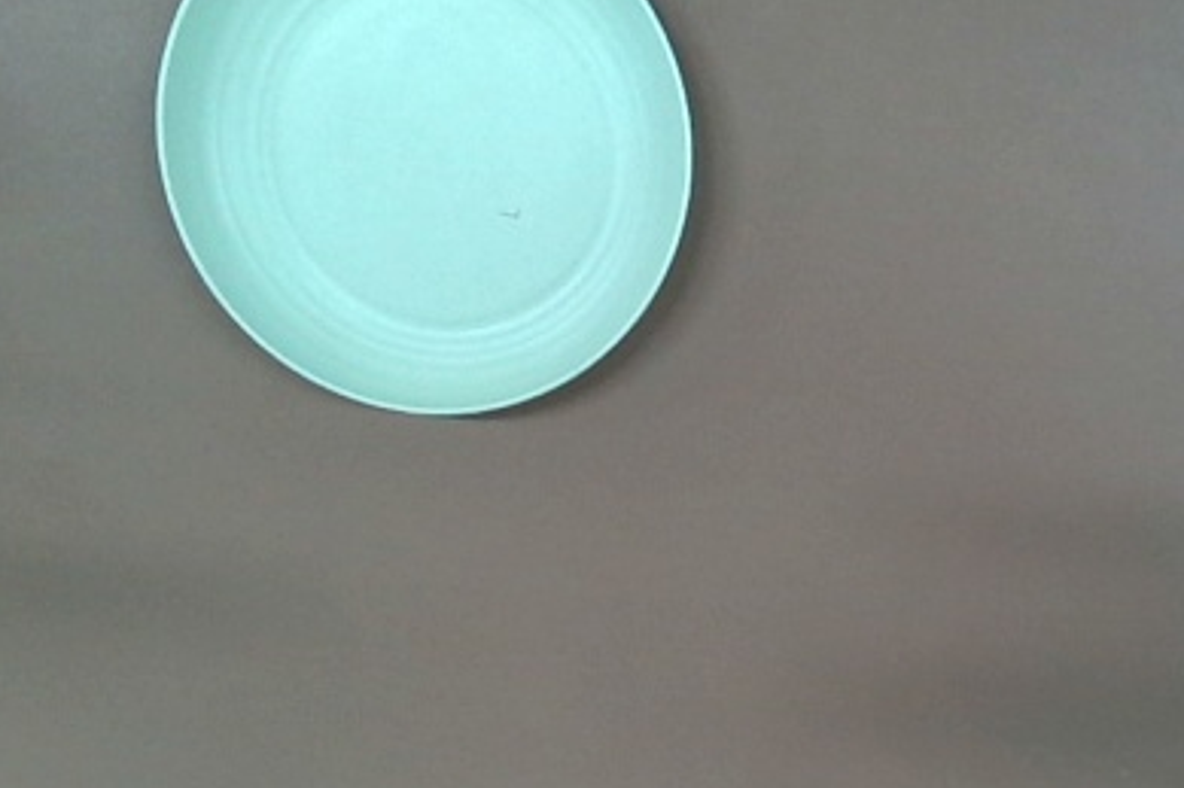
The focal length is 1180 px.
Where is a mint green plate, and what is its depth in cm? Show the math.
Position in the image: (424, 117)
Edge pixels: (159, 136), (689, 136)
Size in pixels = 689 - 159 = 530 px
Actual size ~ 22.5 cm
Distance from the camera = focal length * actual size / size in pixels = 1180 * 22.5 / 530 = 50.1 cm
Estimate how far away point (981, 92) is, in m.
0.52
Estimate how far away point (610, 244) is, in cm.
52.4
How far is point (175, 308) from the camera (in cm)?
53.9
